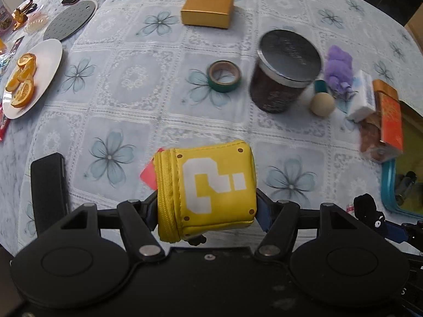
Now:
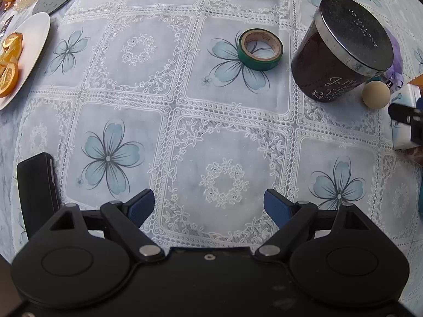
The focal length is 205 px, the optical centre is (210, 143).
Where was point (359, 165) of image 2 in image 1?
[309, 161]
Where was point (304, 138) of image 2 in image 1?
[257, 141]
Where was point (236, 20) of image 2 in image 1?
[207, 54]
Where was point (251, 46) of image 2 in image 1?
[217, 74]
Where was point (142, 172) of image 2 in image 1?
[134, 167]
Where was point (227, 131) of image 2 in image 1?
[197, 137]
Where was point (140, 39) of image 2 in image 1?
[136, 69]
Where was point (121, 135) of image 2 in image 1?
[120, 140]
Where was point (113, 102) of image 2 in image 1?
[115, 116]
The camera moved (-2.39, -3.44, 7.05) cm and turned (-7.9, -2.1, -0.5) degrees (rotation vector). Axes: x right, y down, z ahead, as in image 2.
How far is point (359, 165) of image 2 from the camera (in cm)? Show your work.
Same point in image 1: (309, 161)
Lens distortion: too large to triangulate
Estimated depth ≈ 19.0 cm
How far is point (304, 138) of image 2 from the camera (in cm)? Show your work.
Same point in image 1: (257, 141)
Lens distortion: too large to triangulate
Estimated depth ≈ 19.7 cm
